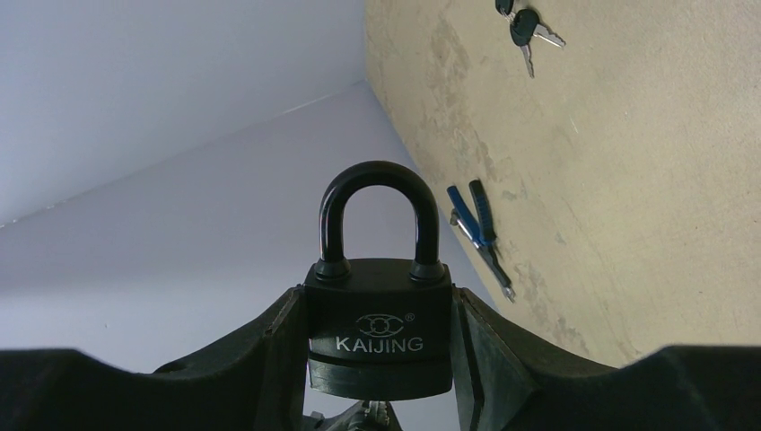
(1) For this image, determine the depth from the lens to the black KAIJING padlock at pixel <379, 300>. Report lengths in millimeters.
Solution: 135 mm
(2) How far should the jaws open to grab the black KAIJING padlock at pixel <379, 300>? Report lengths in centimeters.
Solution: 5.1 cm
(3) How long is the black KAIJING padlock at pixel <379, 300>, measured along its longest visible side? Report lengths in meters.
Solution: 0.087 m
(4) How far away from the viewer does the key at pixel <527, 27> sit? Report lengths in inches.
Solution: 13.4 in
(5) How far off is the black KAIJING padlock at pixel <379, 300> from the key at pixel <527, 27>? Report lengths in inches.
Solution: 12.3 in
